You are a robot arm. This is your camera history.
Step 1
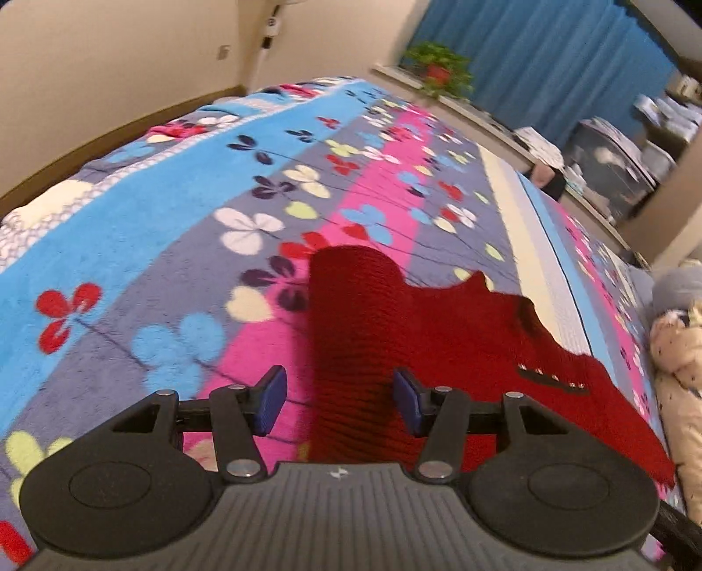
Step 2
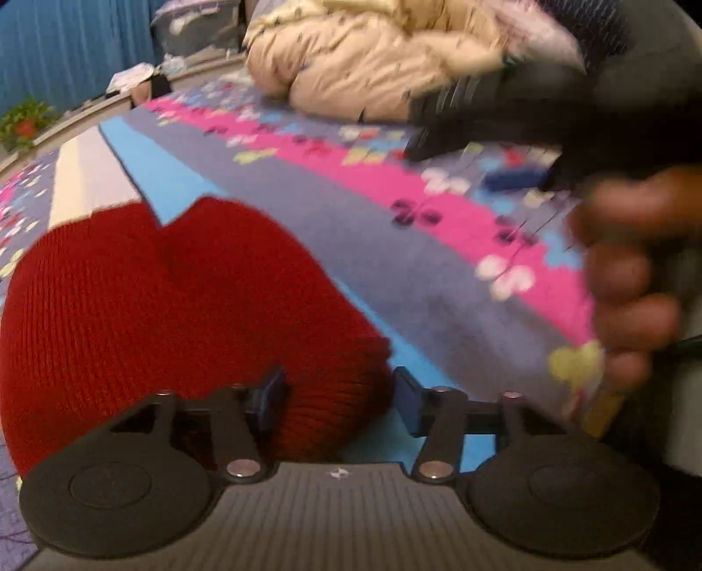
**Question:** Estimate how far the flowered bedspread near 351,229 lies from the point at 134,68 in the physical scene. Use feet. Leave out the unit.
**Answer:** 7.0

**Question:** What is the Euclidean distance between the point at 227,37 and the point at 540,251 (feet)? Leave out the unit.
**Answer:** 7.4

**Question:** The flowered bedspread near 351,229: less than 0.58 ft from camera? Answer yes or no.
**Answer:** No

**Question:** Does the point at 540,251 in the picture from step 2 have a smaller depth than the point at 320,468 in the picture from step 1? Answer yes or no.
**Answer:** No

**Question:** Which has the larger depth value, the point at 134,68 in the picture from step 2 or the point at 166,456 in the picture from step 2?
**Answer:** point at 134,68 in the picture from step 2

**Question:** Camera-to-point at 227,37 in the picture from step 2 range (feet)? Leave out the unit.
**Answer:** 5.1

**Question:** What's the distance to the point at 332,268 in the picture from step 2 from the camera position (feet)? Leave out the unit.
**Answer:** 1.0

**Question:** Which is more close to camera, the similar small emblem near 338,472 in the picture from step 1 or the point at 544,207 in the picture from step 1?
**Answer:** similar small emblem near 338,472 in the picture from step 1

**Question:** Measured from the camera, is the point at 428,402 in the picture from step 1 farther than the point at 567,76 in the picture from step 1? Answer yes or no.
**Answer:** No

